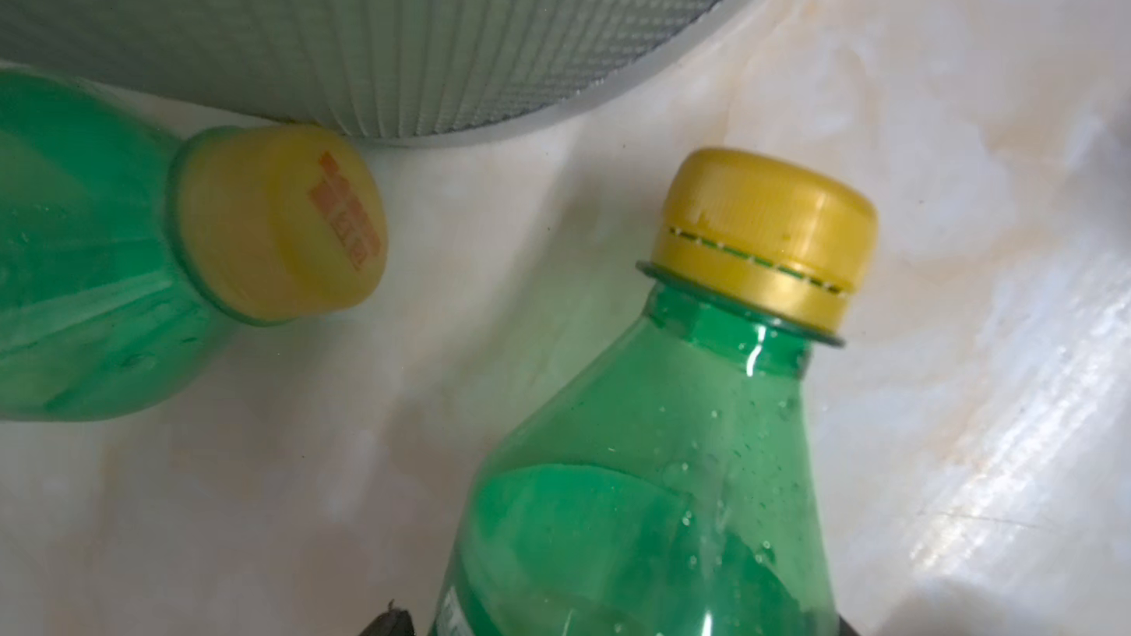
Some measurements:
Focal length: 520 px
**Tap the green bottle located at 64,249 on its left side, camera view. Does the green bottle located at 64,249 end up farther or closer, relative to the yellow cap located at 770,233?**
closer

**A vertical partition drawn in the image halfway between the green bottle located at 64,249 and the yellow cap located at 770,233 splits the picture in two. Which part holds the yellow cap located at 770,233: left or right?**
right

